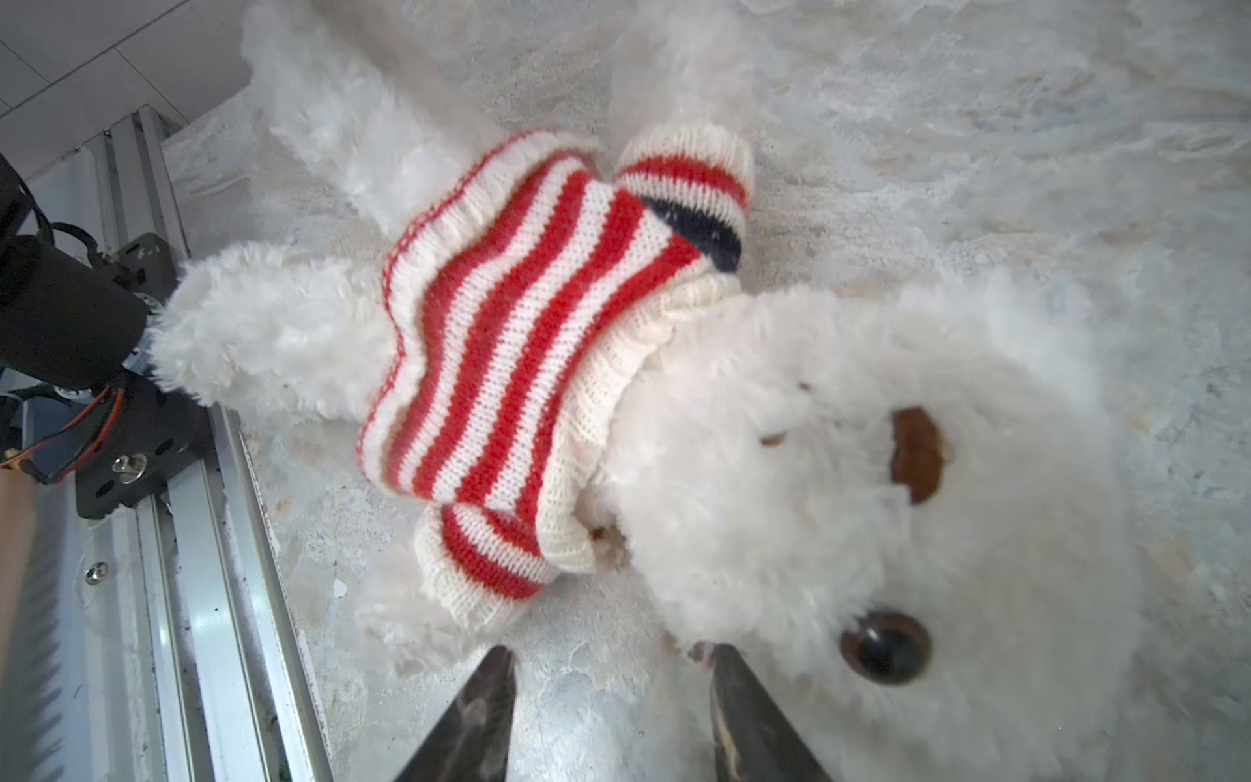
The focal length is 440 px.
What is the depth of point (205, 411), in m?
0.254
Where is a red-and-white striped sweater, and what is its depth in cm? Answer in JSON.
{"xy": [541, 281], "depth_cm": 12.4}
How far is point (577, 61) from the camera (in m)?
0.312
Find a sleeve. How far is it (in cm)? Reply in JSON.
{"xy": [684, 167], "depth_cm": 13.2}
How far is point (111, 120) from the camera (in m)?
0.421
